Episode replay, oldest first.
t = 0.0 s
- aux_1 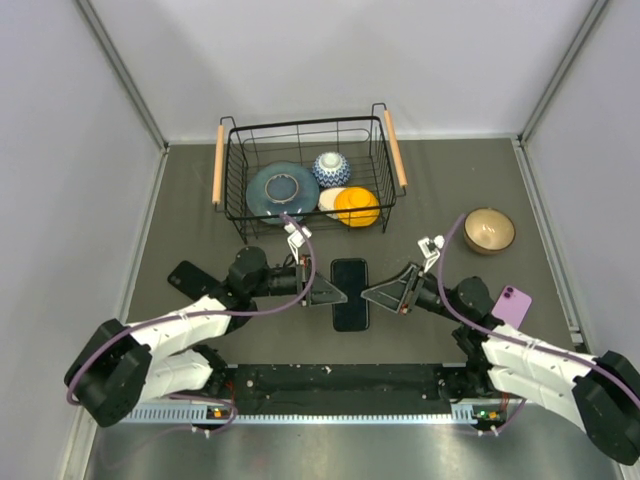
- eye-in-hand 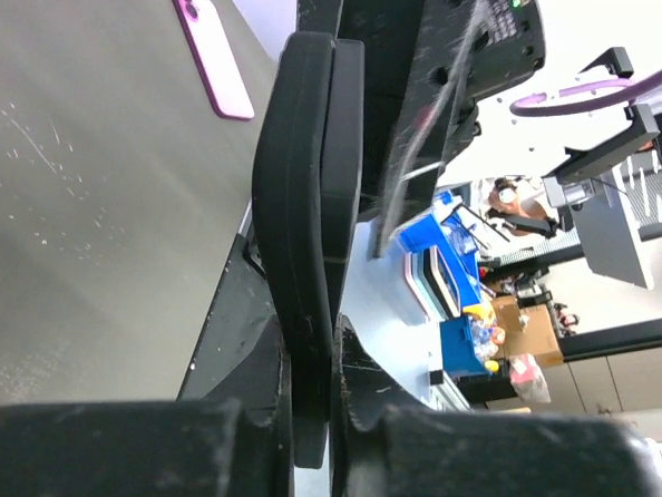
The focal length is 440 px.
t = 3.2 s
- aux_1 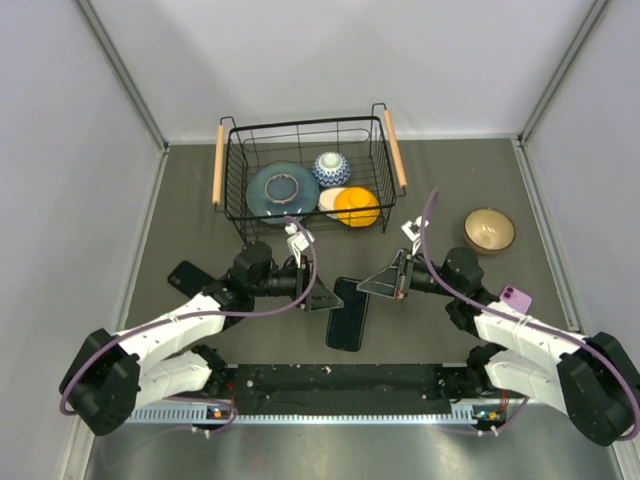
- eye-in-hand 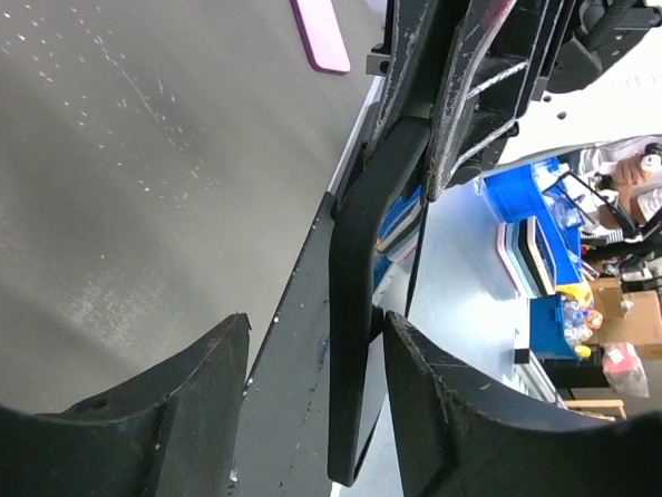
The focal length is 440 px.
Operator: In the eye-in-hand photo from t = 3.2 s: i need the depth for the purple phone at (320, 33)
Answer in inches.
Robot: From the lens, the purple phone at (320, 33) is about 18.4 inches away.
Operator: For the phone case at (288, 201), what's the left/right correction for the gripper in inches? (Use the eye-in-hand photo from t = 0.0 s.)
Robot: The sideways correction needed to align the end effector with the phone case at (288, 201) is 0.2 inches left.
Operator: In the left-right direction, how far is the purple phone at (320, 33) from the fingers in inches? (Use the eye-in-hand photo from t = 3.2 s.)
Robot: The lateral offset of the purple phone at (320, 33) from the gripper fingertips is 0.2 inches right.
